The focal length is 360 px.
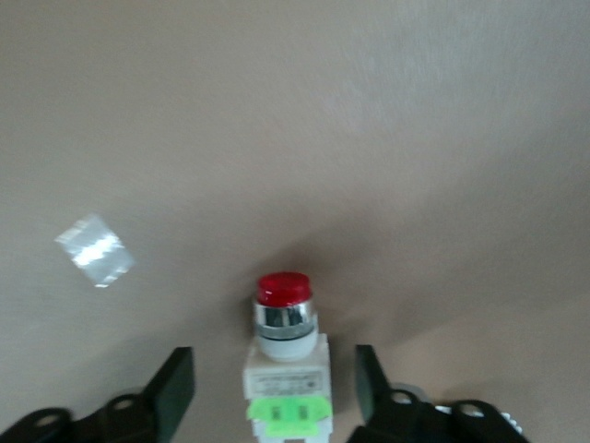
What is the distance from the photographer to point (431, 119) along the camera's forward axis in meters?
0.156

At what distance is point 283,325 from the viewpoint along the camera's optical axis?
0.151m

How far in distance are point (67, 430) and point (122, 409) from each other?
0.014m

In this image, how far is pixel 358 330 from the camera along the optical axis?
0.175 metres

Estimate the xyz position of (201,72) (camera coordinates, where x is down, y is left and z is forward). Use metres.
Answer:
(-0.066, 0.042, 0.154)

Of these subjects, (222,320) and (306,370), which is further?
(222,320)

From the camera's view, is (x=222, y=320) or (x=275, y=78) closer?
(x=275, y=78)

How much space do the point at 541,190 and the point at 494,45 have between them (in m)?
0.067

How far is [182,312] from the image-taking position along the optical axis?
175 mm

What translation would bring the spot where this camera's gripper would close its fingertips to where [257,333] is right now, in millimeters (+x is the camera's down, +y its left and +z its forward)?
(-15, 7, -7)

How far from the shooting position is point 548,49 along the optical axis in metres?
0.150

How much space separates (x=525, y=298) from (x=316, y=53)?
15.0 centimetres

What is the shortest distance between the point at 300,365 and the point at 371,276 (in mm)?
52

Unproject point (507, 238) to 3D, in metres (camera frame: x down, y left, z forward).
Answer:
(0.006, -0.098, 0.165)

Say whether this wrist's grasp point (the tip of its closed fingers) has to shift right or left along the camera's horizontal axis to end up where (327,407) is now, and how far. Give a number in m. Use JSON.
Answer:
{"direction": "right", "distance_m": 0.023}

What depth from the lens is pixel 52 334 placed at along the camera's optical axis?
0.178m

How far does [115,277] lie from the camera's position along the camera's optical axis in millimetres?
172

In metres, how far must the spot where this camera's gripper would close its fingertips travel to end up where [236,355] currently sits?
0.025

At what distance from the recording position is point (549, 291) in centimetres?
17.0

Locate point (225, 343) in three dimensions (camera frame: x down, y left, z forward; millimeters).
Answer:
(59, 36, 178)

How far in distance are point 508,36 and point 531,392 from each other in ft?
0.557

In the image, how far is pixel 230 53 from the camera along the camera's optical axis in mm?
153

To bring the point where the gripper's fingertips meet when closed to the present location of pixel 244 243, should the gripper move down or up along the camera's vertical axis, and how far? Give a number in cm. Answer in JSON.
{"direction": "up", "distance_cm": 5.4}
